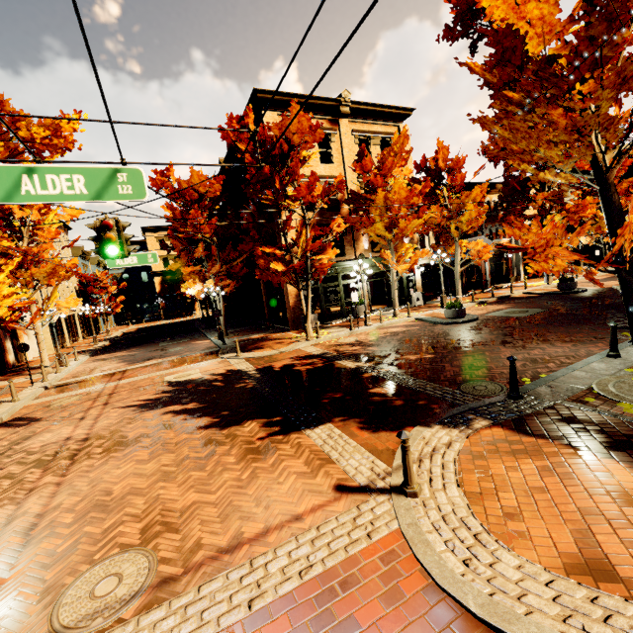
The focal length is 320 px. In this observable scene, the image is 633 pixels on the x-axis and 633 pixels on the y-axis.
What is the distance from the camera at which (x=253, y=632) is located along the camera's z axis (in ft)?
9.46

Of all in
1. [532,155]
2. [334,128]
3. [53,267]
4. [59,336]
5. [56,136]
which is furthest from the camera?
[59,336]

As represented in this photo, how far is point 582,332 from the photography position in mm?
10867

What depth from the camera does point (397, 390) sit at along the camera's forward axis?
26.6 feet

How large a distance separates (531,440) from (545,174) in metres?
5.38

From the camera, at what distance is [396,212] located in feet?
56.3

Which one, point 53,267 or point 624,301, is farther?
point 53,267

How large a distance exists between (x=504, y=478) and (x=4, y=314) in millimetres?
14591

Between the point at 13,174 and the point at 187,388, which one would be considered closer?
the point at 13,174

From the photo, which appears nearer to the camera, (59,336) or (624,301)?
(624,301)

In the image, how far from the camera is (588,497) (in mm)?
3758

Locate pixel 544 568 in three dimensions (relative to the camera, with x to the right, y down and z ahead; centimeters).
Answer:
(219, 242, 304)

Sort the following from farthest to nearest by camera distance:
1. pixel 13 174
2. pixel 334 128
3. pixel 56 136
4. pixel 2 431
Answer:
pixel 334 128 > pixel 56 136 > pixel 2 431 > pixel 13 174

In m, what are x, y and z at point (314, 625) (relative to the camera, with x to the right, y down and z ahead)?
(-0.02, 2.80, 2.87)

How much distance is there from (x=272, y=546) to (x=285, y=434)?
110 inches

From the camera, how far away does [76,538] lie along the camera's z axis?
444cm

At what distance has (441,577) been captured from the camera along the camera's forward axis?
3.10 meters

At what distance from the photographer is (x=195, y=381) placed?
1182 centimetres

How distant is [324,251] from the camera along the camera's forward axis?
1664 cm

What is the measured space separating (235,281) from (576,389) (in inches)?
756

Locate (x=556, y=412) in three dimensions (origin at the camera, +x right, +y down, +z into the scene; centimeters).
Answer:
(432, 174, 570)

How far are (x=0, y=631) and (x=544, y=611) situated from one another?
525 centimetres

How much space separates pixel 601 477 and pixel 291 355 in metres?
10.8
